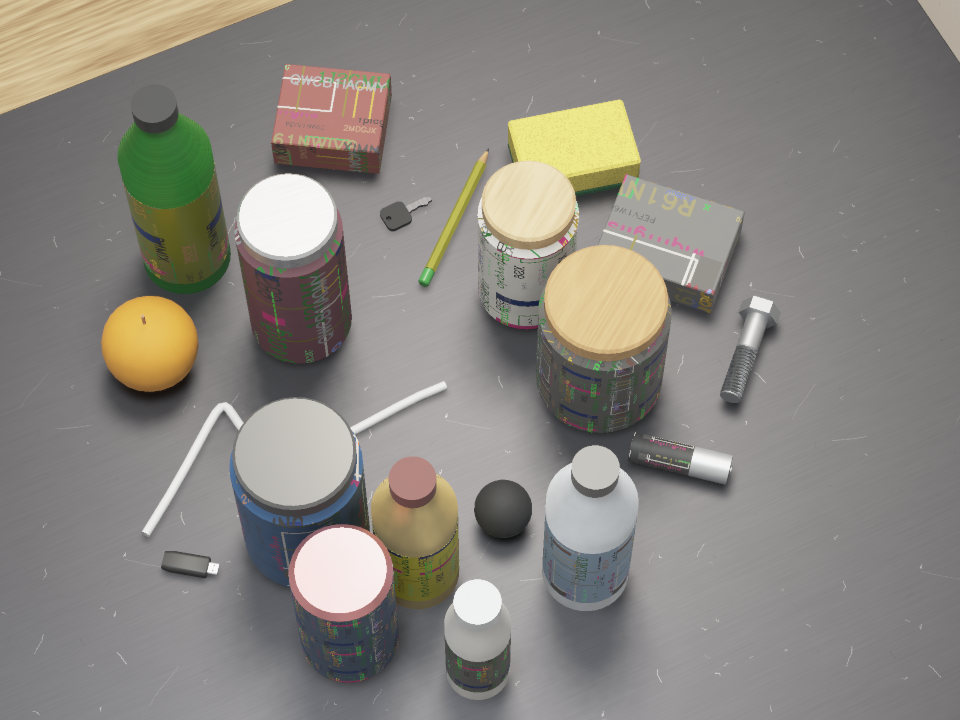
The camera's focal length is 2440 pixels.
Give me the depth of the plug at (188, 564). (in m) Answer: 1.66
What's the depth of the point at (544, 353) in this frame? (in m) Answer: 1.65
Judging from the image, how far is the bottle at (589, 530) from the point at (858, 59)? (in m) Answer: 0.51
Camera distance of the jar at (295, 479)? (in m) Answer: 1.55
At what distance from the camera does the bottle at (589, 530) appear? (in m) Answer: 1.54
